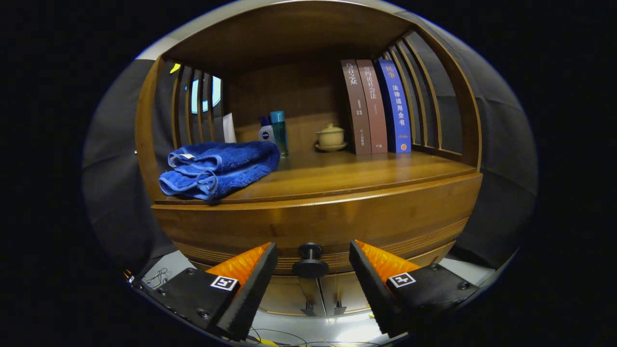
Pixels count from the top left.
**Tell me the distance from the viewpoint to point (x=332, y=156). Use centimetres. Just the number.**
33.1

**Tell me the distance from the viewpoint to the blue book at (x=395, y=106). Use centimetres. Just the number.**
26.3

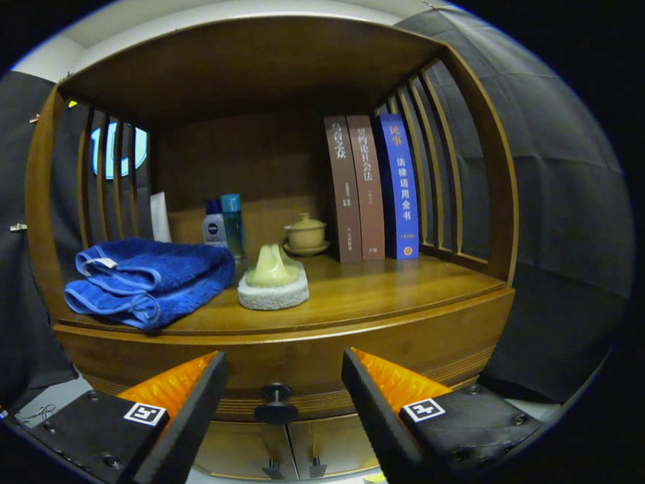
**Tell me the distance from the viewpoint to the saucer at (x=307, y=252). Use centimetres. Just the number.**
42.8

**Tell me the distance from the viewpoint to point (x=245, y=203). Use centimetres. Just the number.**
49.1

